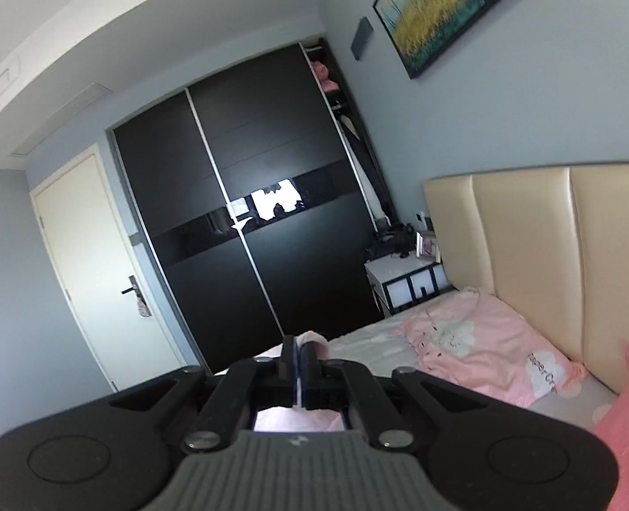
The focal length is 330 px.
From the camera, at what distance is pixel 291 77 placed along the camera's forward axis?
2.100 metres

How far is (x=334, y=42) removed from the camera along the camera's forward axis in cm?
195.6

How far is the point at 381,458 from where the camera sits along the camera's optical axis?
0.163 ft

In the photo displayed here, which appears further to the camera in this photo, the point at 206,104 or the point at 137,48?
the point at 206,104

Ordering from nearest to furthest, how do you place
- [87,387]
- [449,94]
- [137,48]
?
[449,94] < [137,48] < [87,387]

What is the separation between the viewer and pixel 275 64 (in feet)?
6.802

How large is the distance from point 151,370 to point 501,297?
2465 mm

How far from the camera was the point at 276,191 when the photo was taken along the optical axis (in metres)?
2.217

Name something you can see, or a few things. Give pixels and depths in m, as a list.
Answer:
- cream headboard [526,256]: 0.805 m
- door [87,256]: 2.129 m
- pink pillow [482,348]: 0.852 m
- black sliding wardrobe [254,256]: 2.262 m
- white nightstand [407,283]: 1.568 m

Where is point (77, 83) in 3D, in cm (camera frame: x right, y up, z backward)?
(-150.1, 112.4, -148.3)

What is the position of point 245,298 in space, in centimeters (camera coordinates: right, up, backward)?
(-49.1, -30.1, -229.4)

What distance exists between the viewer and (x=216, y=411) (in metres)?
0.066

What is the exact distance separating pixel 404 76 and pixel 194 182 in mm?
1552

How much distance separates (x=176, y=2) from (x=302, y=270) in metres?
1.915

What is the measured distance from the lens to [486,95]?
2.633 ft

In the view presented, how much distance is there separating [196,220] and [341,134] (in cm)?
118.4

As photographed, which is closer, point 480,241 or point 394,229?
point 480,241

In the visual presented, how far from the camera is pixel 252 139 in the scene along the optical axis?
2152 millimetres
